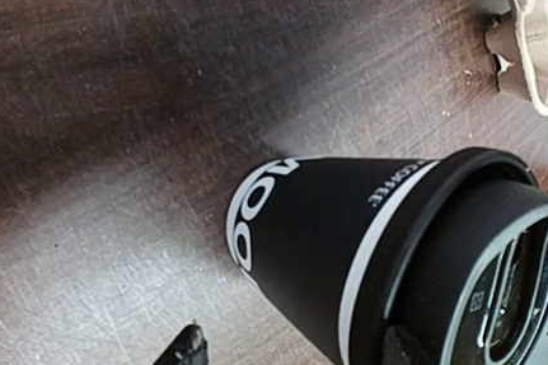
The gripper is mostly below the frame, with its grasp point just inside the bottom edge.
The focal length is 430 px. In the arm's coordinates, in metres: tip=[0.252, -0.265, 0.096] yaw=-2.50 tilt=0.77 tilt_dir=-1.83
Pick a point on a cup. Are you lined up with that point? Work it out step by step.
Cup: at (355, 253)
Where the gripper would land if lowered straight down: (158, 257)
Offset right in the image: about 0.019 m
Offset up in the image: about 0.021 m
Image right, in the arm's axes = (cos(yaw), sin(yaw)) = (cos(-2.50), sin(-2.50)) = (-0.801, -0.598)
Image up, in the arm's axes = (-sin(yaw), cos(yaw)) = (0.598, -0.801)
Move = offset right * image right + offset up * image up = 0.019 * (-0.801, -0.598) + 0.021 * (0.598, -0.801) = (-0.003, -0.028) m
New position = tip + move = (0.252, -0.265) + (-0.003, -0.028) = (0.249, -0.293) m
Distance to move = sqrt((-0.003)^2 + (-0.028)^2) = 0.028 m
Lined up (within 0.02 m)? 0.028 >= 0.02, so no
